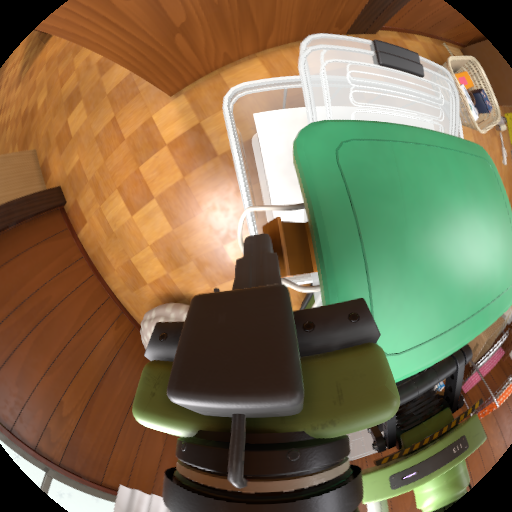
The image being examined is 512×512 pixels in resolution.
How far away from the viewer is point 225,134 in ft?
1.732

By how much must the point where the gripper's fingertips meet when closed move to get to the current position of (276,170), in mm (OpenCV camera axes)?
(36, -158, 183)

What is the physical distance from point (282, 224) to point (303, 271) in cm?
4.6

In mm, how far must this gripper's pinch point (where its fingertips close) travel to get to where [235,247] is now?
540

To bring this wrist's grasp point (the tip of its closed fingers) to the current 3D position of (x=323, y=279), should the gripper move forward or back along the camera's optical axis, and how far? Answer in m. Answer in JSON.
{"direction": "back", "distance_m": 0.021}

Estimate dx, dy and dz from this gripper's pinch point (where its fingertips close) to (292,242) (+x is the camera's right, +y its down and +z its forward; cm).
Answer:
(3.0, -0.6, 1.1)

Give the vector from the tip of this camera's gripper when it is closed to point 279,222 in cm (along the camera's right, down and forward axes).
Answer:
(1.6, -2.2, -0.3)

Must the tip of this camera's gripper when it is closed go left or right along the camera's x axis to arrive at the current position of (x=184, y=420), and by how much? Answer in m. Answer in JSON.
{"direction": "left", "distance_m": 0.026}

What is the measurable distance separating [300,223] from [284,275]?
0.192 ft

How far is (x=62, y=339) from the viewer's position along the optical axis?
44.7 cm

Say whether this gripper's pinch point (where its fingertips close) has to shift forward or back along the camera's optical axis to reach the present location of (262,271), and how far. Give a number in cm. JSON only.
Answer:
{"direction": "back", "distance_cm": 4.7}

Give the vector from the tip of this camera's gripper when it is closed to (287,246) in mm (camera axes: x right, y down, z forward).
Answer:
(24, -2, 8)

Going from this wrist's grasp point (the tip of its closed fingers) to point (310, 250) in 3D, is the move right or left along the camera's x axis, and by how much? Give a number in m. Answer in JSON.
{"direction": "right", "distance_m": 0.049}

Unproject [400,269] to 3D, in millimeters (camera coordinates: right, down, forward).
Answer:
(115, 11, 122)

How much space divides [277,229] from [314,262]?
0.164 feet

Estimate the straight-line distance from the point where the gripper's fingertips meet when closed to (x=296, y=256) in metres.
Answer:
0.035

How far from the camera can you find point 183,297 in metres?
0.803

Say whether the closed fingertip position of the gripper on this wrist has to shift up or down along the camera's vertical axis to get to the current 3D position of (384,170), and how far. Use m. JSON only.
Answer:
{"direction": "up", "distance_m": 0.071}

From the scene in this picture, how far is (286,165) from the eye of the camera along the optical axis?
1.101ft

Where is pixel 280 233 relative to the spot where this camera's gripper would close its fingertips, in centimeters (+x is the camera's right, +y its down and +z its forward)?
(1.7, -1.2, -0.5)
